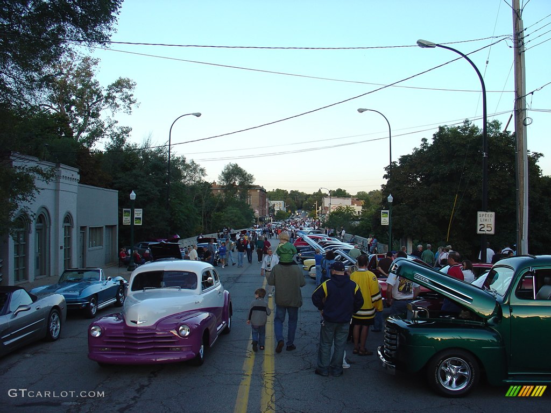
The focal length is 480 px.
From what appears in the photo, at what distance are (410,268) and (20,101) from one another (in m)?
12.7

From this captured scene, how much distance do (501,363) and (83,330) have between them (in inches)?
348

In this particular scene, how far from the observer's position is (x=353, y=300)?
7.05m

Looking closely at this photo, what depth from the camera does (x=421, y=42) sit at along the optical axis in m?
14.6

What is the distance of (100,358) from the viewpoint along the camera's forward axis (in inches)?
279

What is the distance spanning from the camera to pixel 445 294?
6.33 metres

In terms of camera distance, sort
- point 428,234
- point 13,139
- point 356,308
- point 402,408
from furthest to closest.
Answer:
point 428,234
point 13,139
point 356,308
point 402,408

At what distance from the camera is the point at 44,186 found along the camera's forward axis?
21.7 metres

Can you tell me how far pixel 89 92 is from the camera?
1742 inches

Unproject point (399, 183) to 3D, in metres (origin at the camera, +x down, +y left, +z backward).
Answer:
(-1.61, -8.75, -33.81)

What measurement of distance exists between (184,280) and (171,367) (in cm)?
176

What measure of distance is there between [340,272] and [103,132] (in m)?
42.7

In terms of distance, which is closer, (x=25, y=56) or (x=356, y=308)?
(x=356, y=308)

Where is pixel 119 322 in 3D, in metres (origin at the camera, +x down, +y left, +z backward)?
(1.81, 2.42, -7.43)

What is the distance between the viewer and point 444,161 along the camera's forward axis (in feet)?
104

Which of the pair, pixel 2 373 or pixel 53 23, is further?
pixel 53 23

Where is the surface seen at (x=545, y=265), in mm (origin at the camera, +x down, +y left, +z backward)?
(787, -3603, -6398)

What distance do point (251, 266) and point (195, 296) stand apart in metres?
19.9

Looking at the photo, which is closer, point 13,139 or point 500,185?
point 13,139

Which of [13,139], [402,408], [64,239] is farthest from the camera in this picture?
[64,239]

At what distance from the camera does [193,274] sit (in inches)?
356

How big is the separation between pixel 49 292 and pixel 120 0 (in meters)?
9.05

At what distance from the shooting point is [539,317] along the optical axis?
6105 mm
